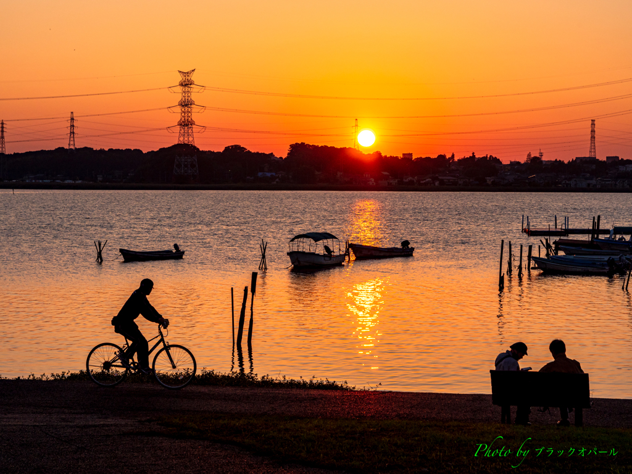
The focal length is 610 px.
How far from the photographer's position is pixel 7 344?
1012 inches

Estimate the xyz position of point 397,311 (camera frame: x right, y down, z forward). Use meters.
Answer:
(4.80, 4.43, 36.09)

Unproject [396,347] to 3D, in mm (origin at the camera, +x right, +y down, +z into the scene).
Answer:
(3504, 4793, 26562)

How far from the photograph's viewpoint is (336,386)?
17.5 metres

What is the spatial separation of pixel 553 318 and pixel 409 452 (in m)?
26.7

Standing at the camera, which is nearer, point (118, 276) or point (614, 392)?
point (614, 392)

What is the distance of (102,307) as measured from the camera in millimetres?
36625

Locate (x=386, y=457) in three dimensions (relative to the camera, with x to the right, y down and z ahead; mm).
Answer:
(1171, 3687, 10203)

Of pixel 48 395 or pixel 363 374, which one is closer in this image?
pixel 48 395

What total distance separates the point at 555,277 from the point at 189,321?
3581 cm

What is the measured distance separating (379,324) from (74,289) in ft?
77.7

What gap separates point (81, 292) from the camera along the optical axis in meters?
42.3

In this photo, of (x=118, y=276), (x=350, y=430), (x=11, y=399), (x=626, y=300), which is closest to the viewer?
(x=350, y=430)

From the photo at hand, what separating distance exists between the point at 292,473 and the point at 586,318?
29.1 metres

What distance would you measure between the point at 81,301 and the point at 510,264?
35.9 meters

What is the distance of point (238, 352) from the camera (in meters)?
25.0

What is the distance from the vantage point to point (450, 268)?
5950cm

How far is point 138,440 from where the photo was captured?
11.1 m

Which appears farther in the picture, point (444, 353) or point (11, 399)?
point (444, 353)

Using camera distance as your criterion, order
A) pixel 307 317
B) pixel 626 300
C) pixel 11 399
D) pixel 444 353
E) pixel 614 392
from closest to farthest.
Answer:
1. pixel 11 399
2. pixel 614 392
3. pixel 444 353
4. pixel 307 317
5. pixel 626 300

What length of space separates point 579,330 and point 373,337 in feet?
35.3

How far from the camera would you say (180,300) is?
130 feet

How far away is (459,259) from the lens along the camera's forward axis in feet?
223
